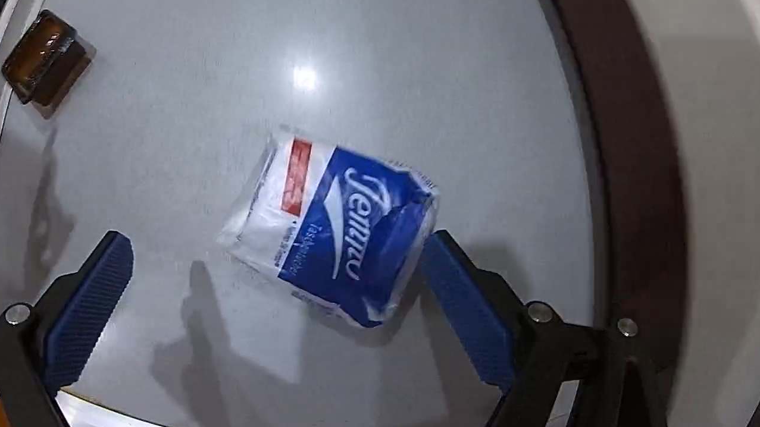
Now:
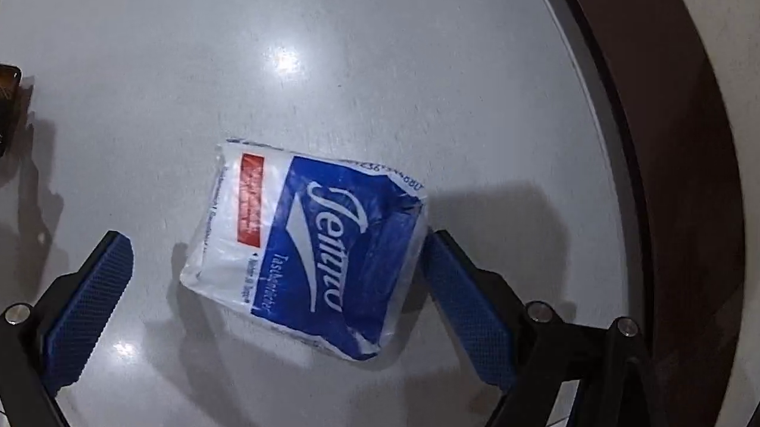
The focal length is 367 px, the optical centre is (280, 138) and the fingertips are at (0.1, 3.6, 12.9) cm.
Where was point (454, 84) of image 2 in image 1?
[466, 109]
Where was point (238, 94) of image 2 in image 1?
[282, 87]
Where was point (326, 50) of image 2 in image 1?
[362, 62]
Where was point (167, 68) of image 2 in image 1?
[222, 54]
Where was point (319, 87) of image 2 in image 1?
[352, 92]
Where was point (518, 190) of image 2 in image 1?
[507, 206]
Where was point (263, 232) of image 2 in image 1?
[304, 204]
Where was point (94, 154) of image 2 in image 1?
[143, 120]
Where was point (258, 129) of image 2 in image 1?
[296, 122]
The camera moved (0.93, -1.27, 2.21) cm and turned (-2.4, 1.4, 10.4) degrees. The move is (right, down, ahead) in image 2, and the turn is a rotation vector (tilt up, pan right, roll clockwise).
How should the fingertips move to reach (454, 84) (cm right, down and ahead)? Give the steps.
In image 1: (466, 109)
Lens distortion: too large to triangulate
Estimated depth ≈ 12.6 cm
Right of the camera ≈ 6.6 cm
Down from the camera ≈ -2.0 cm
Offset = (right, down, depth) − fingertips = (6.6, -2.0, 12.6) − (0.1, 3.6, 12.9) = (6.5, -5.6, -0.3) cm
Would the fingertips close on that exact spot? no
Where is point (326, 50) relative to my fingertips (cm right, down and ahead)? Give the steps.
In image 1: (362, 62)
Lens distortion: too large to triangulate
Estimated depth ≈ 14.2 cm
Right of the camera = (x − centre x) × depth / focal length = (326 − 280) × 14.2 / 367 = 1.8 cm
Down from the camera = (y − centre y) × depth / focal length = (50 − 138) × 14.2 / 367 = -3.4 cm
Offset = (right, down, depth) − fingertips = (1.8, -3.4, 14.2) − (0.1, 3.6, 12.9) = (1.7, -7.0, 1.3) cm
Would the fingertips close on that exact spot? no
